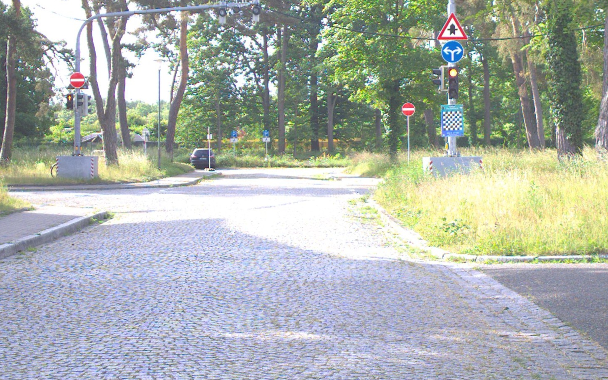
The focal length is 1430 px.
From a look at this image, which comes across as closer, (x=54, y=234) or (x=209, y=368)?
(x=209, y=368)

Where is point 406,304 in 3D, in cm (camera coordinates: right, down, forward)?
(97, 108, 1362)

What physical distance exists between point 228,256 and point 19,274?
3048 millimetres

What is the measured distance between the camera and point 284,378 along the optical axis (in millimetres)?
9211

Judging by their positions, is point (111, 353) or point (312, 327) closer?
point (111, 353)

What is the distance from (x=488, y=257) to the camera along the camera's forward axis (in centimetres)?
1945

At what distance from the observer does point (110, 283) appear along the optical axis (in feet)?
50.6

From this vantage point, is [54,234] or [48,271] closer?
[48,271]

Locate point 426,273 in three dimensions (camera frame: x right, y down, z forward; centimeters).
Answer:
(144, 98, 1685)

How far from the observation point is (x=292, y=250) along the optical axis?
19.8 metres

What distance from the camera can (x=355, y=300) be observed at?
45.6ft

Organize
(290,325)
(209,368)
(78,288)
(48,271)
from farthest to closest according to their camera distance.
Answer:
(48,271)
(78,288)
(290,325)
(209,368)

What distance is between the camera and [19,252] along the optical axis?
67.1 ft

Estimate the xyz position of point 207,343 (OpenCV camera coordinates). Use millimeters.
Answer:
(-726, 1148, 10796)

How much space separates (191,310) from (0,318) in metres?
1.67

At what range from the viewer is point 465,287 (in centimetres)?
1555

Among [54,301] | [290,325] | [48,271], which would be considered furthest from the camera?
[48,271]

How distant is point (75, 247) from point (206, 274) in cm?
561

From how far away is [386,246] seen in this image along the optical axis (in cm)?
2205

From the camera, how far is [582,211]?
66.8 ft

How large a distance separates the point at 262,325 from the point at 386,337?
41.9 inches

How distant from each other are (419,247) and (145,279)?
23.9 feet

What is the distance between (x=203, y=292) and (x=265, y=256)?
460 cm
